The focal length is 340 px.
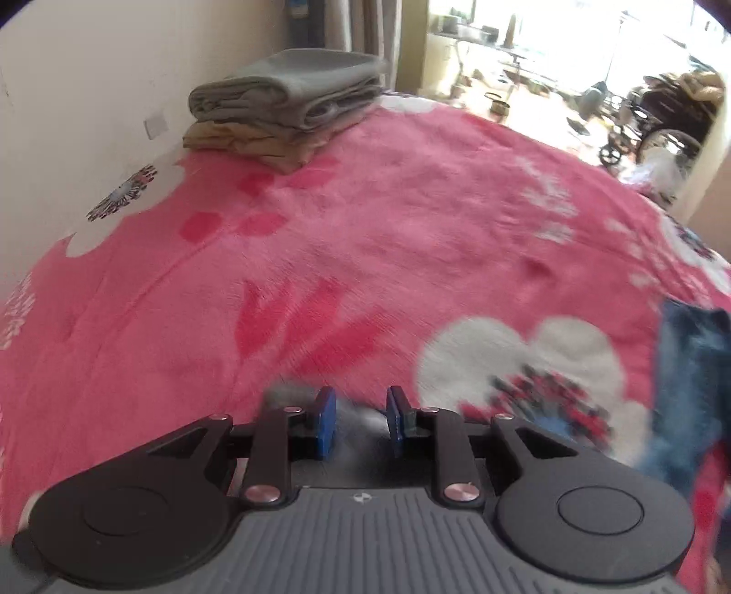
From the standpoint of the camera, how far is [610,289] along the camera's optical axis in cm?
28.8

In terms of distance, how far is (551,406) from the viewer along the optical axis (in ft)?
0.728

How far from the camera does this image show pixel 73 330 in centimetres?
23.0

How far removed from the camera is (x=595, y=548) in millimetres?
34

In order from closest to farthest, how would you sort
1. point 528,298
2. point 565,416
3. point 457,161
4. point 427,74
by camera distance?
point 565,416 < point 528,298 < point 457,161 < point 427,74

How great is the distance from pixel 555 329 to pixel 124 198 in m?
0.502

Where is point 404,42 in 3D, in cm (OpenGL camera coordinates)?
(21.2, 138.3, -132.5)

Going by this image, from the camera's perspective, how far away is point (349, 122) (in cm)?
41.9

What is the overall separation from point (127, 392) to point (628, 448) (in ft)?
1.314

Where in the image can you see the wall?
(92, 68)

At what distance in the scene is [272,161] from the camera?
36.7cm

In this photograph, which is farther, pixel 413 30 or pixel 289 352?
pixel 413 30

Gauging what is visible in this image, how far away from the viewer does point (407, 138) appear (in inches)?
16.23

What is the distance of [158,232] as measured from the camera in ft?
0.982

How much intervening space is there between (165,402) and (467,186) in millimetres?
368

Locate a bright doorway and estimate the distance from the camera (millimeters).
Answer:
(570, 68), 1467 millimeters

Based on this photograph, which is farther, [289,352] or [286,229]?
[286,229]

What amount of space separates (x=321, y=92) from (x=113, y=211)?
29.5 cm

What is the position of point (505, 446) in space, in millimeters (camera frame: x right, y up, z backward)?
(34, -32, -71)
